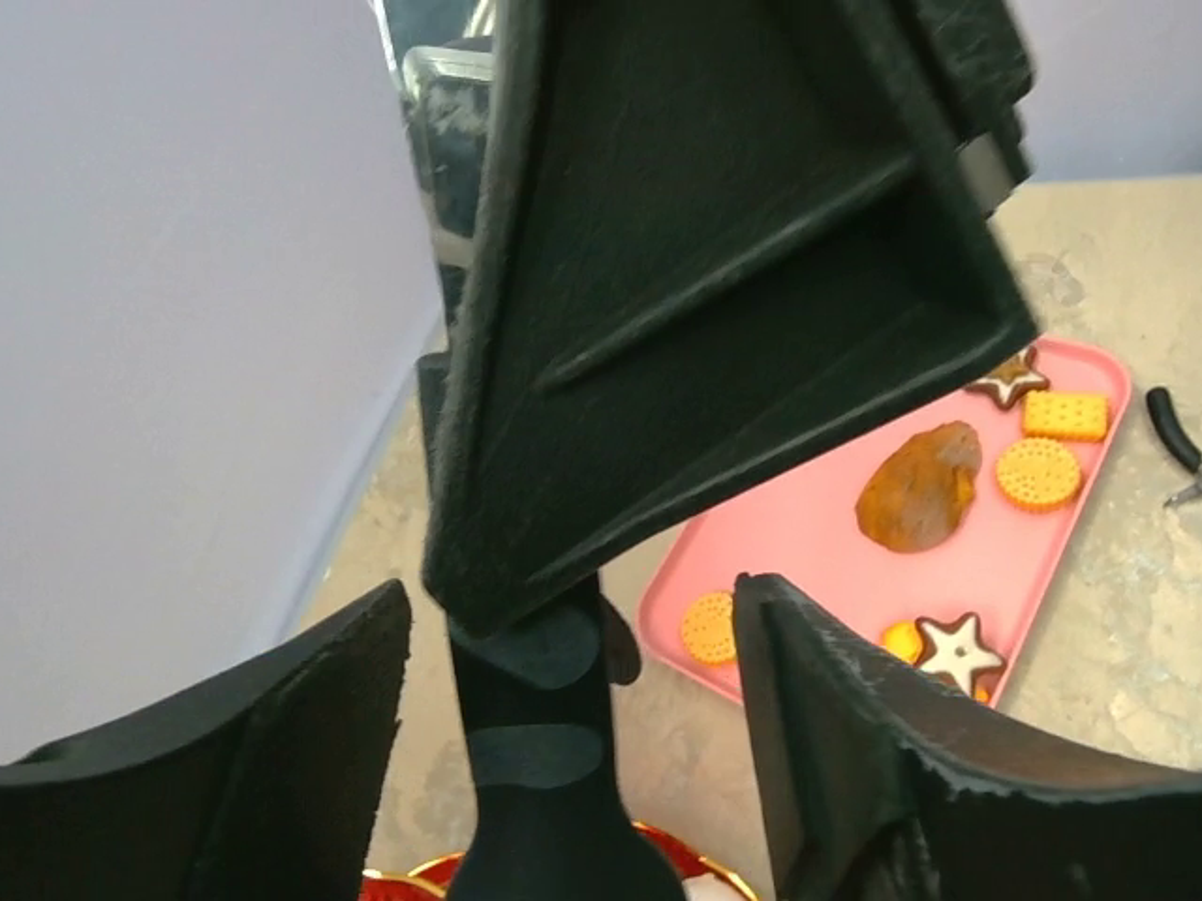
Looking at the round yellow biscuit @ (1039, 468), how wide is it? No need to be exact.
5 centimetres
how far between the round yellow biscuit @ (1039, 468) and the pink tray @ (778, 530)
(A) 26 centimetres (B) 16 centimetres
B
